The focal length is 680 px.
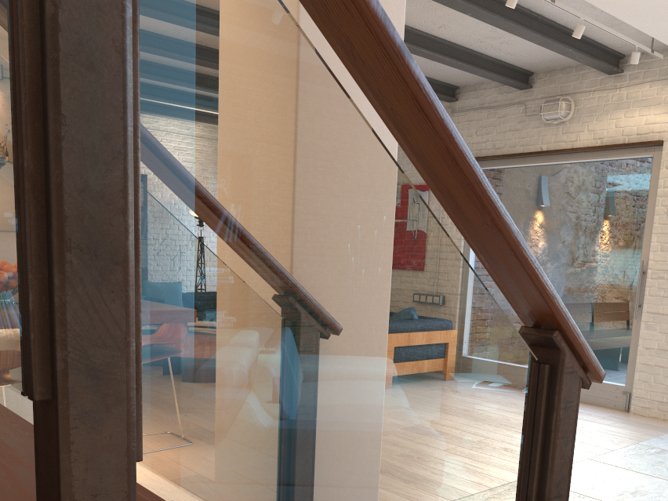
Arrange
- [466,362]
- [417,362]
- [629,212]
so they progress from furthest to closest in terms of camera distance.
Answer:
[629,212], [466,362], [417,362]

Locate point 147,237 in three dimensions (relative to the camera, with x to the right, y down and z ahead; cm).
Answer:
(-22, -1, 83)

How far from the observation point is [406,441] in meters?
1.14

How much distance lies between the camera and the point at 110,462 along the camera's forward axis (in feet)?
2.49

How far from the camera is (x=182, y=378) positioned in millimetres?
862

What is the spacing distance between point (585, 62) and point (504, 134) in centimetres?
125

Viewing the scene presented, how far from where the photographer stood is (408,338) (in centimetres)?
113

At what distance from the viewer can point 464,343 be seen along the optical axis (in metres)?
1.23

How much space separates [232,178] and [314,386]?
321 mm

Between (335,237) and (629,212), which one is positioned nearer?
(335,237)

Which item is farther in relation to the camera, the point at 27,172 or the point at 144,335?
the point at 144,335

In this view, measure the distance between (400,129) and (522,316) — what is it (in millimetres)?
514

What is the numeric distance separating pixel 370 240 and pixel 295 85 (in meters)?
0.25

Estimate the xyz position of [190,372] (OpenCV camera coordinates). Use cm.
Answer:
(-19, 16, 87)

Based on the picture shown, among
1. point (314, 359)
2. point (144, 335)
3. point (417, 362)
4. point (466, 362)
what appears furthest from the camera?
point (466, 362)

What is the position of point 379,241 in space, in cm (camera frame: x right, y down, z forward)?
(7, -1, 108)

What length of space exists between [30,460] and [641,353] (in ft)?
18.8

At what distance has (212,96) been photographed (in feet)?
2.92

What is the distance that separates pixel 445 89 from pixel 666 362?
3.55 m

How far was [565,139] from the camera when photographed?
21.5 feet

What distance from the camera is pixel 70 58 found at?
0.74 m

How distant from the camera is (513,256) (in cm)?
127
